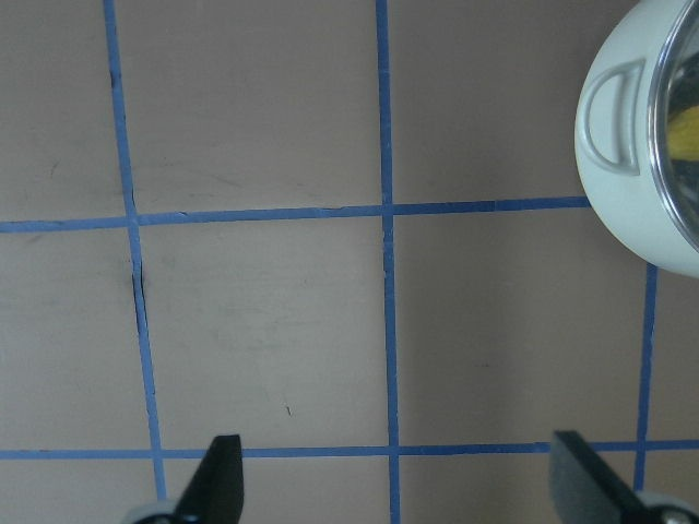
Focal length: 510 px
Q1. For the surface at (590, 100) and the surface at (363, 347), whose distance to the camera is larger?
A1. surface at (363, 347)

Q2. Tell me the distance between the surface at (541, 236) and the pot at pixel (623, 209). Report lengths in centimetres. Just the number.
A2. 9.3

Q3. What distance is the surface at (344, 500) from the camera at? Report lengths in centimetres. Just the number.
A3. 51.2

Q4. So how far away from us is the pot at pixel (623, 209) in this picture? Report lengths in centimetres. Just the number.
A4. 37.4

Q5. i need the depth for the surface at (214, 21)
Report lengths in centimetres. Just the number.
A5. 44.4

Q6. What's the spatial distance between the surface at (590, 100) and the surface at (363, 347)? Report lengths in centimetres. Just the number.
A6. 28.3

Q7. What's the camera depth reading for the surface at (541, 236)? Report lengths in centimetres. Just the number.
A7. 46.0

